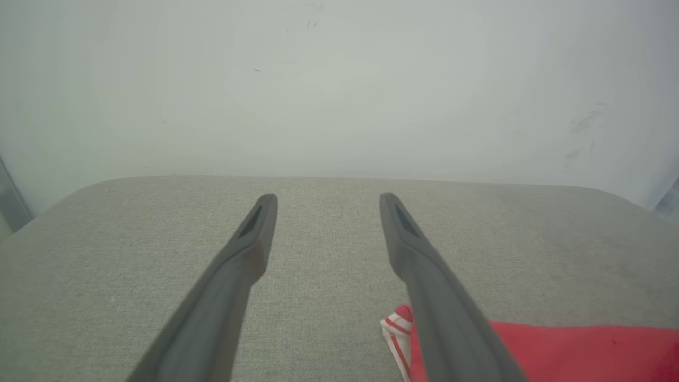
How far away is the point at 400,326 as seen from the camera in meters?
0.23

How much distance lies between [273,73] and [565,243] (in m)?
0.58

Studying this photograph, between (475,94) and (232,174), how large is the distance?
1.992ft

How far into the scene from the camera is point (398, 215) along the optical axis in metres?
0.09

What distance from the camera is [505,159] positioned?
68.9 centimetres

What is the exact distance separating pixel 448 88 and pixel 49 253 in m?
0.72

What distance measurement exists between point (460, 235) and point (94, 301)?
408 mm

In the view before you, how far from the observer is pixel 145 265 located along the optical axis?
26.5 centimetres

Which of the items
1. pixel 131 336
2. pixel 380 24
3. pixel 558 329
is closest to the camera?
pixel 131 336

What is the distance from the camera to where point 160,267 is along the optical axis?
265mm

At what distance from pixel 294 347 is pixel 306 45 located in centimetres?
51.1

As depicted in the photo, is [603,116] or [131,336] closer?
[131,336]

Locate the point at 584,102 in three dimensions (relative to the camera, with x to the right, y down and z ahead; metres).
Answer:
(0.632, -0.203, 0.632)

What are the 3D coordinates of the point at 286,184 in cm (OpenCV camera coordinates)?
(-8.8, 0.4, 44.9)

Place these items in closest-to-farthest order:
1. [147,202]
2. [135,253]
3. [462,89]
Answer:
[135,253]
[147,202]
[462,89]

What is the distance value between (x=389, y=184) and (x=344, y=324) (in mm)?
286

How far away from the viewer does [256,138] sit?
595 millimetres

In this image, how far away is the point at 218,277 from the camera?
0.07 m

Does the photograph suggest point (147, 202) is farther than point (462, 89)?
No

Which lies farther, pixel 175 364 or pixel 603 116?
pixel 603 116

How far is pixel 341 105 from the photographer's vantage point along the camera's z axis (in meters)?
0.58

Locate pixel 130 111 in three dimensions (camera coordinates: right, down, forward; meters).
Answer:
(-0.442, -0.152, 0.542)

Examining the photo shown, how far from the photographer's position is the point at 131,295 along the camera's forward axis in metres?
0.23
